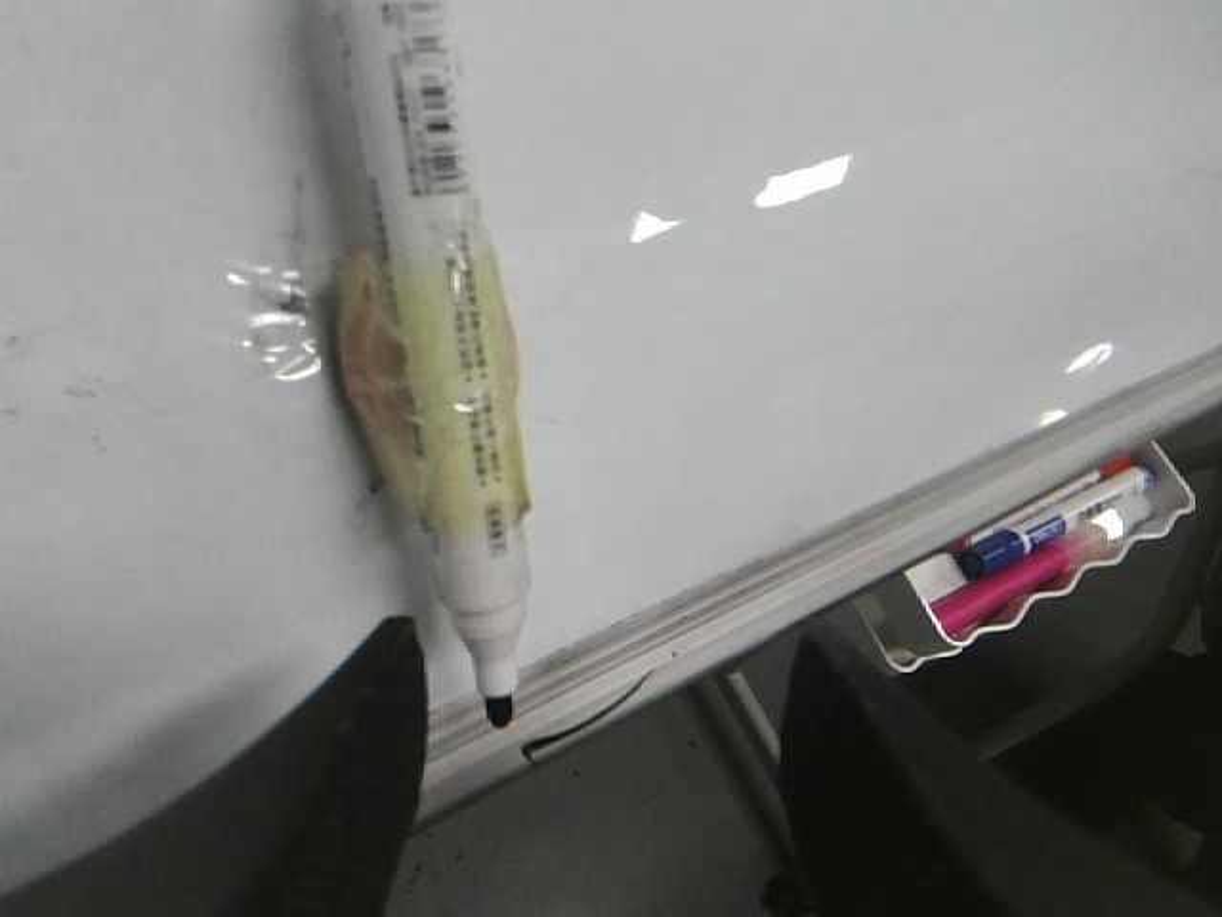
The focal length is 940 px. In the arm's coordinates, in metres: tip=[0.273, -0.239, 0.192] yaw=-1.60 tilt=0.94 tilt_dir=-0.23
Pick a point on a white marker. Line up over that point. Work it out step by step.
White marker: at (442, 362)
Going straight down, the gripper lands at: (479, 802)
Gap right in the picture ≈ -0.024 m
Gap up in the picture ≈ 0.049 m
Picture right, in the arm's axes = (cos(yaw), sin(yaw)) = (cos(-1.60), sin(-1.60)) = (-0.029, -1.000)
Picture up, in the arm's axes = (-sin(yaw), cos(yaw)) = (1.000, -0.029)
Move = gap right × picture right + gap up × picture up = -0.024 × (-0.029, -1.000) + 0.049 × (1.000, -0.029) = (0.050, 0.023) m
Goal = tip + move = (0.273, -0.239) + (0.050, 0.023) = (0.323, -0.216) m
Length of the move = √(0.050² + 0.023²) = 0.055 m
Lined up to begin with (within 0.02 m)? 0.055 ≥ 0.02, so no
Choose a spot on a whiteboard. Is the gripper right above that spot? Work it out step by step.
Whiteboard: at (802, 362)
Going straight down, the gripper lands at: (479, 802)
Gap right in the picture ≈ 0.059 m
Gap up in the picture ≈ 0.092 m
Picture right, in the arm's axes = (cos(yaw), sin(yaw)) = (cos(-1.60), sin(-1.60)) = (-0.029, -1.000)
Picture up, in the arm's axes = (-sin(yaw), cos(yaw)) = (1.000, -0.029)
Move = gap right × picture right + gap up × picture up = 0.059 × (-0.029, -1.000) + 0.092 × (1.000, -0.029) = (0.090, -0.062) m
Goal = tip + move = (0.273, -0.239) + (0.090, -0.062) = (0.363, -0.301) m
Length of the move = √(0.090² + (-0.062)²) = 0.109 m
Lined up (within 0.02 m)? 0.109 ≥ 0.02, so no
